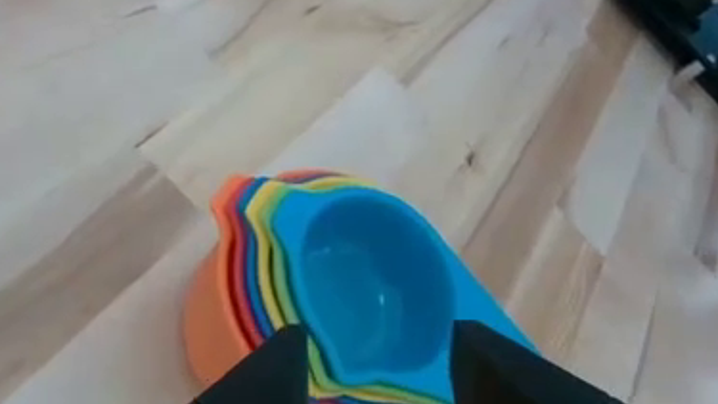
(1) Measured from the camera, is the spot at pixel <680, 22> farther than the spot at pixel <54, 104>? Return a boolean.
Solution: true
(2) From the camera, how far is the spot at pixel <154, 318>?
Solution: 208 millimeters
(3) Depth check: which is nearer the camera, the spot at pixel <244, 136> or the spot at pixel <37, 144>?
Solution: the spot at pixel <37, 144>
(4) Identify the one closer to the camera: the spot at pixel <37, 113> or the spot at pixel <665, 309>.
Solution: the spot at pixel <37, 113>
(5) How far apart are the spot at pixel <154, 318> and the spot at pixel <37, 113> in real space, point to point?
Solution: 87 millimeters
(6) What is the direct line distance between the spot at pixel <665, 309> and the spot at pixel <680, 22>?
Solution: 309 millimeters
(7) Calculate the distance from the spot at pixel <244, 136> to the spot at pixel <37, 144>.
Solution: 86 millimeters
